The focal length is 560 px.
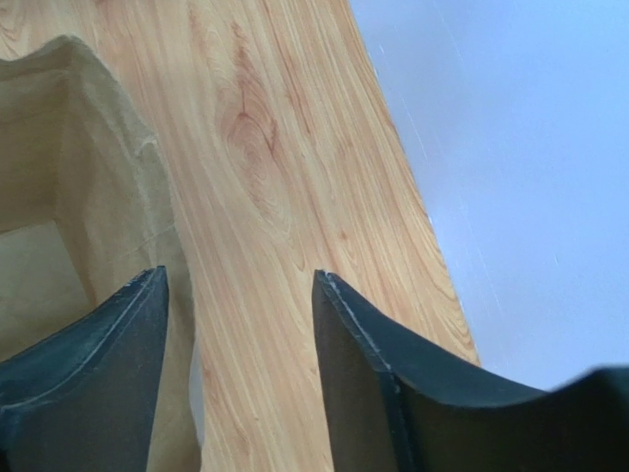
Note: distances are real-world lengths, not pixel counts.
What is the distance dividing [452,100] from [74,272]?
0.348 m

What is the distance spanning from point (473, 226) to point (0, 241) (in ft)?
1.316

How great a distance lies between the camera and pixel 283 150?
51.0cm

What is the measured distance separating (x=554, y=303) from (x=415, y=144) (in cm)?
18.8

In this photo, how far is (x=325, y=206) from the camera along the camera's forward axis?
0.520m

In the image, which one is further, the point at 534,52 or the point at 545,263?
the point at 545,263

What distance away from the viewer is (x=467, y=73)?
0.471 meters

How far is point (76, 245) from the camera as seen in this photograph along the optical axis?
385 millimetres

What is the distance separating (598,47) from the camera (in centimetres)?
37.7

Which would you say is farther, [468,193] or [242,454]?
[468,193]

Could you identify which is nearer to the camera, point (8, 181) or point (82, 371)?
point (82, 371)

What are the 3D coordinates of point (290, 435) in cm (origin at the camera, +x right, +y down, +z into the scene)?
(-2.1, 16.8, 47.2)

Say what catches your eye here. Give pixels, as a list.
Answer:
- bag wall (112, 186)

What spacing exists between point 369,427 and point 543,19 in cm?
39.1

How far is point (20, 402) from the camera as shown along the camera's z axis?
60 mm

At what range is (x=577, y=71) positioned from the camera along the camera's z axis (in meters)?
0.394

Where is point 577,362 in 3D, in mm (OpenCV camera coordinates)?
(207, 100, 471)

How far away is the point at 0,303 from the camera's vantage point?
0.387 metres
